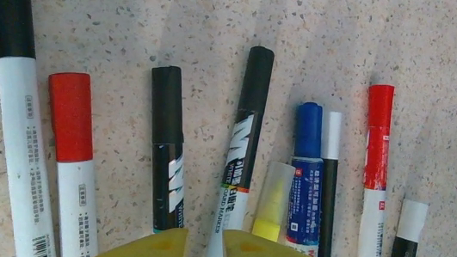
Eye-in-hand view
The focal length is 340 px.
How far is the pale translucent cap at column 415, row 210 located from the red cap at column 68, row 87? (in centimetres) 26.6
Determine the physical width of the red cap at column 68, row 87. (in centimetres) 1.6
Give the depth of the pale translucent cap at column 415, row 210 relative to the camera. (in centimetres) 25.8
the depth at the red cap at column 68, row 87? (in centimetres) 14.1
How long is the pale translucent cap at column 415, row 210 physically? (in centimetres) 3.0
